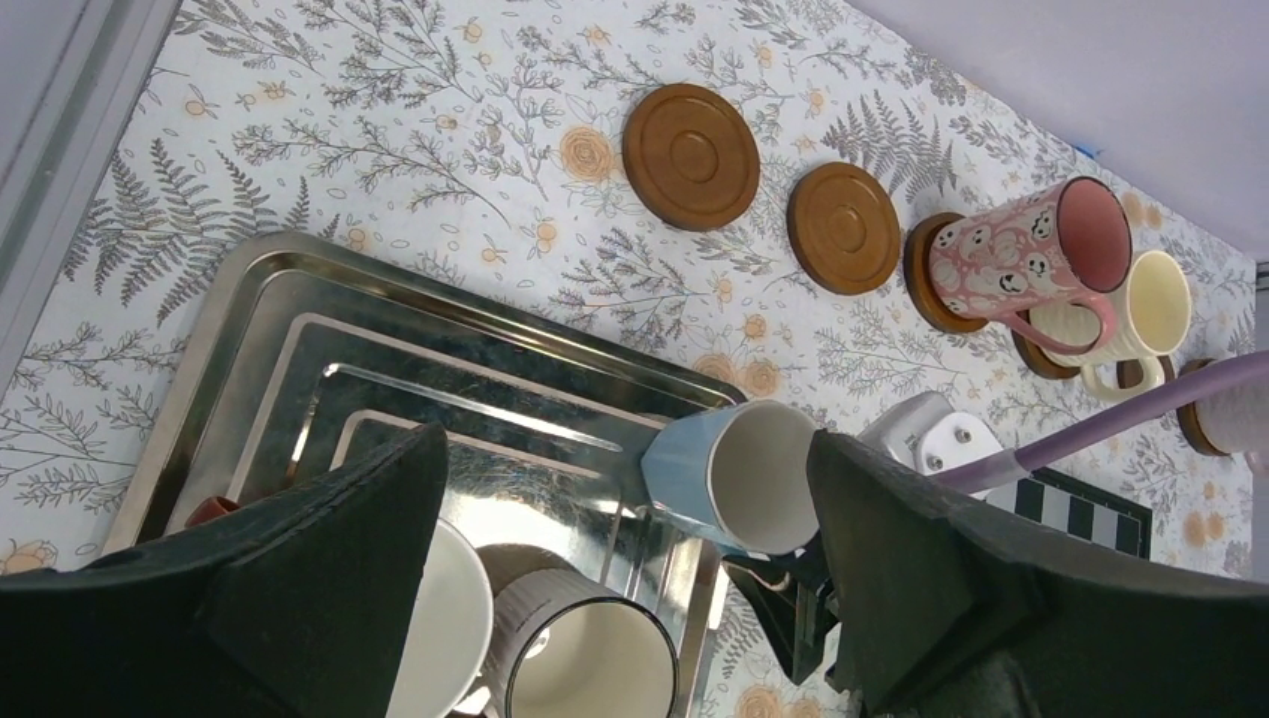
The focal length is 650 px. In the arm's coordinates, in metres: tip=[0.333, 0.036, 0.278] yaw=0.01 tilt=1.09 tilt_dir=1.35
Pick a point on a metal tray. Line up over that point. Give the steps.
Metal tray: pixel (346, 352)
Going straight down, the gripper lands at: (456, 461)
Error right in the image: about -0.065 m
Error up in the image: about 0.062 m
Image right, in the arm's axes = (cos(yaw), sin(yaw)) = (cos(0.01), sin(0.01)) = (1.000, 0.010)
Image up, in the arm's axes = (-sin(yaw), cos(yaw)) = (-0.010, 1.000)
Move = error right * image right + error up * image up = -0.065 * (1.000, 0.010) + 0.062 * (-0.010, 1.000) = (-0.066, 0.061) m
Goal = tip + move = (0.333, 0.036) + (-0.066, 0.061) = (0.267, 0.097) m
Length of the move = sqrt((-0.066)^2 + 0.061^2) = 0.090 m
Lined up to begin with (within 0.02 m)? 0.090 >= 0.02, so no
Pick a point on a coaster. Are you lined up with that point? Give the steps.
Coaster: pixel (689, 150)
Going straight down, the gripper lands at: (456, 461)
Error right in the image: about 0.153 m
Error up in the image: about 0.228 m
Image right, in the arm's axes = (cos(yaw), sin(yaw)) = (cos(0.01), sin(0.01)) = (1.000, 0.010)
Image up, in the arm's axes = (-sin(yaw), cos(yaw)) = (-0.010, 1.000)
Move = error right * image right + error up * image up = 0.153 * (1.000, 0.010) + 0.228 * (-0.010, 1.000) = (0.151, 0.230) m
Goal = tip + move = (0.333, 0.036) + (0.151, 0.230) = (0.484, 0.266) m
Length of the move = sqrt(0.151^2 + 0.230^2) = 0.275 m
Lined up (within 0.02 m)? 0.275 >= 0.02, so no
